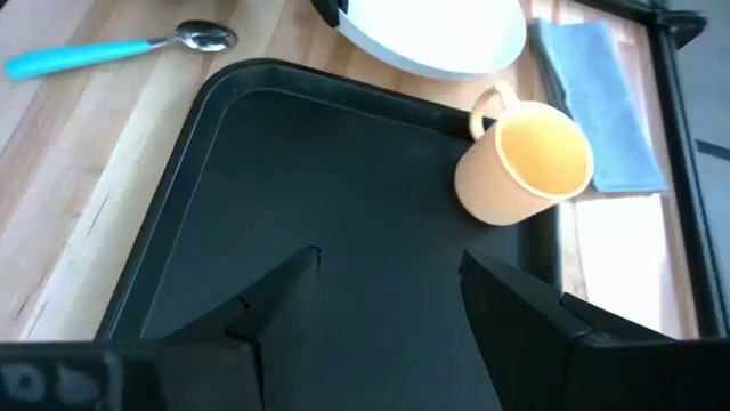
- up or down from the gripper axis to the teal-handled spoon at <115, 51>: up
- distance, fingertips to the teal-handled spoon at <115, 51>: 36 cm
